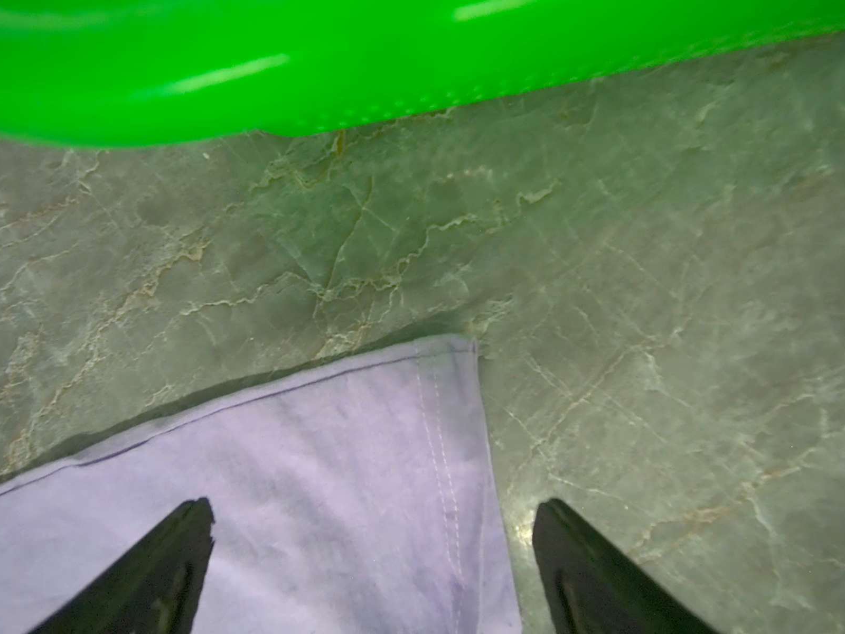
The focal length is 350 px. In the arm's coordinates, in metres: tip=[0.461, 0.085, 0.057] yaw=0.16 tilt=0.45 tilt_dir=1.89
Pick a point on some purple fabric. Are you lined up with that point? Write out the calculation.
Purple fabric: pixel (339, 465)
Going straight down, the gripper lands at: (383, 452)
Offset right in the image ≈ -0.018 m
Offset up in the image ≈ -0.005 m
Image right, in the arm's axes = (cos(yaw), sin(yaw)) = (cos(0.16), sin(0.16)) = (0.987, 0.159)
Image up, in the arm's axes = (-sin(yaw), cos(yaw)) = (-0.159, 0.987)
Move = offset right × image right + offset up × image up = -0.018 × (0.987, 0.159) + (-0.005) × (-0.159, 0.987) = (-0.017, -0.008) m
Goal = tip + move = (0.461, 0.085) + (-0.017, -0.008) = (0.444, 0.077) m
Length of the move = √((-0.017)² + (-0.008)²) = 0.019 m
Lined up (within 0.02 m)? 0.019 < 0.02, so yes
